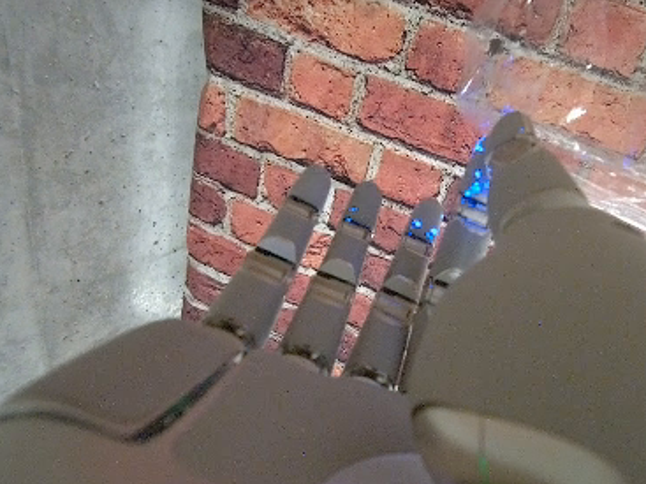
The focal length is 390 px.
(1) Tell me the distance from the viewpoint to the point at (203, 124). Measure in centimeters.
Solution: 59.2 centimeters
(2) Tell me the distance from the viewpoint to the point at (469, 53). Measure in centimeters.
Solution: 44.1 centimeters
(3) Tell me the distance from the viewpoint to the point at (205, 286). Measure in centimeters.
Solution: 70.3 centimeters
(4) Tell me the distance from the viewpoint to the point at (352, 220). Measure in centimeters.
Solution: 16.3 centimeters
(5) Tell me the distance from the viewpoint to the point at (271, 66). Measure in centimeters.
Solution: 53.2 centimeters
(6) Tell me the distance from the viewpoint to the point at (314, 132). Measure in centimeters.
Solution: 53.7 centimeters
